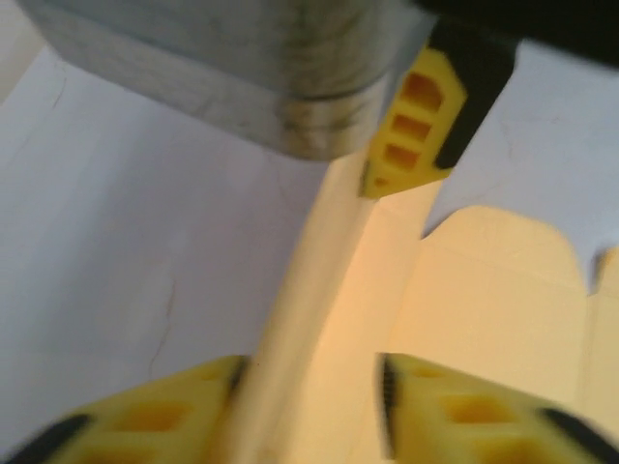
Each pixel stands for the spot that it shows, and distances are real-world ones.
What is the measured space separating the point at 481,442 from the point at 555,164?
0.823 feet

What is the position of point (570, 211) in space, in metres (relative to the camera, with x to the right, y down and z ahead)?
(0.165, -0.013, 0.239)

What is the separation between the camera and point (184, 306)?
0.878 ft

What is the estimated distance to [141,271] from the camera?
0.285 meters

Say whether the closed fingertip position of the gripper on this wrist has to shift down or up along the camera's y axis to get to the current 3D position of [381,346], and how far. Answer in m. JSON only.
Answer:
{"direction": "down", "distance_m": 0.035}

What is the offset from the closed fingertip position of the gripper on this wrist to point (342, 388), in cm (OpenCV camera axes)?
(1.7, 5.6, 12.6)

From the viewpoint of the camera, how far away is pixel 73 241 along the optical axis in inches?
12.14

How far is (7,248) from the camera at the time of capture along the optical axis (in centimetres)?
31.9

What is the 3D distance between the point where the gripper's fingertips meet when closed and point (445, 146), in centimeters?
6.6

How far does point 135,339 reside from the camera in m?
0.266

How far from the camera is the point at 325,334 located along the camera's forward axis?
0.237 m

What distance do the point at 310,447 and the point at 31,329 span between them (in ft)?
0.758

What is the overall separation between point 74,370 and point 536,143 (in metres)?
0.360

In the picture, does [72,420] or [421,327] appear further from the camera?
[421,327]

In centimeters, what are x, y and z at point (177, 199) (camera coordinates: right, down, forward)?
(-10.6, -2.5, 30.3)

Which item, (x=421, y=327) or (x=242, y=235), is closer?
(x=421, y=327)

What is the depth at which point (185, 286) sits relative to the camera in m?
0.273

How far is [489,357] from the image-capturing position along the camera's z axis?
218mm

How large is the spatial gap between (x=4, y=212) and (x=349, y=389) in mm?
335

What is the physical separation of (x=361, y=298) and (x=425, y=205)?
0.253ft

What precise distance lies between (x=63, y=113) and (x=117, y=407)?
1.292 ft

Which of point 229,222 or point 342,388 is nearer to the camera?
point 342,388

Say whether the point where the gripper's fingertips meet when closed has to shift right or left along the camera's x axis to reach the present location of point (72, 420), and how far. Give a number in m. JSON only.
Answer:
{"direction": "left", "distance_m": 0.041}

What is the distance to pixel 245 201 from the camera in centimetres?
29.0

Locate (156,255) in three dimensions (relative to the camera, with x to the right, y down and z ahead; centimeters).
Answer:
(-11.7, 1.8, 28.8)

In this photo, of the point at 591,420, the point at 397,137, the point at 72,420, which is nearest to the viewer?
the point at 72,420

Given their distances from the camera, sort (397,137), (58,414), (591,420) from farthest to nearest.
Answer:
(58,414) > (591,420) > (397,137)
